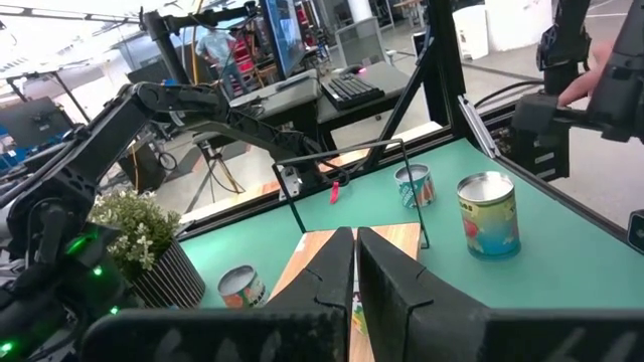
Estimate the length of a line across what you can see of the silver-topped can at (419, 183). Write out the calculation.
True size ≈ 6.0 cm
Opposite edges: (398, 190), (432, 180)
Size in pixels = sqrt((432 - 398)^2 + (190 - 180)^2) = 35 px
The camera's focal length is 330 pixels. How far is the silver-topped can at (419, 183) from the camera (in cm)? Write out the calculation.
Distance = focal length * true size / size in pixels = 330 * 6.0 / 35 = 56.6 cm
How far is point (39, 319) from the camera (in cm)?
29.0
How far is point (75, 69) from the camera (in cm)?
432.9
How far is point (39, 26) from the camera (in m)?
4.026
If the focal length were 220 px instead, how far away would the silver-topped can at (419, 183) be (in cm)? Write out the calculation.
Distance = focal length * true size / size in pixels = 220 * 6.0 / 35 = 37.7 cm
